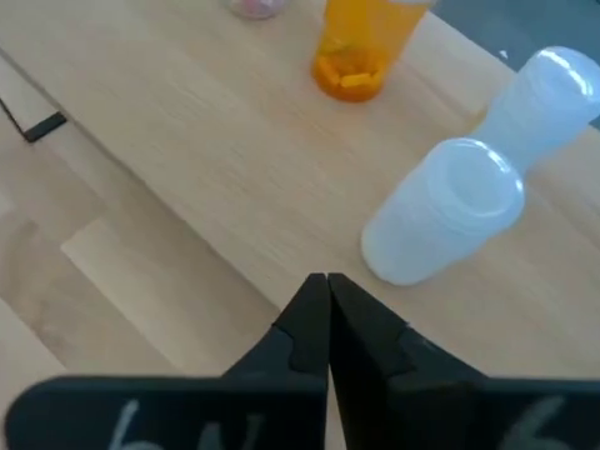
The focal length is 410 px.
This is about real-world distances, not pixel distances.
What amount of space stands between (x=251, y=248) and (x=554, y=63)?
5.27 inches

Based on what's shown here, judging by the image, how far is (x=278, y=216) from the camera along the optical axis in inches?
6.80

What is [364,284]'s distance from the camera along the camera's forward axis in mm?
167

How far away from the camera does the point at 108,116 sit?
6.95 inches

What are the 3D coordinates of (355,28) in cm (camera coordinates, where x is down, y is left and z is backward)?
(-8.3, -2.3, -17.0)

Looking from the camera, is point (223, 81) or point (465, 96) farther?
point (465, 96)

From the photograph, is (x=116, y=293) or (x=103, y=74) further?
(x=116, y=293)

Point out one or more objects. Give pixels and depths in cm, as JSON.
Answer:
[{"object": "orange bottle", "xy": [358, 45], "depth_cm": 17.8}]

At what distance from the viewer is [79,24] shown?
0.636 ft

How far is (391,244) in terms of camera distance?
0.150 meters

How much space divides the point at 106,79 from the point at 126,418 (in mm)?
188

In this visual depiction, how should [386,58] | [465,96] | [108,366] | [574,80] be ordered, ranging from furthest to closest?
[108,366], [465,96], [386,58], [574,80]

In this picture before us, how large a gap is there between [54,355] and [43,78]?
0.182m

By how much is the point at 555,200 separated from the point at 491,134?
0.060 meters

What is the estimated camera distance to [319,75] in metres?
0.204

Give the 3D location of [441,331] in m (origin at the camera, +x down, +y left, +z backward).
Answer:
(0.043, -0.057, -0.165)

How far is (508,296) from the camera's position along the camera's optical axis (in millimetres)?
176

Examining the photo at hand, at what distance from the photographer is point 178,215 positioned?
166mm
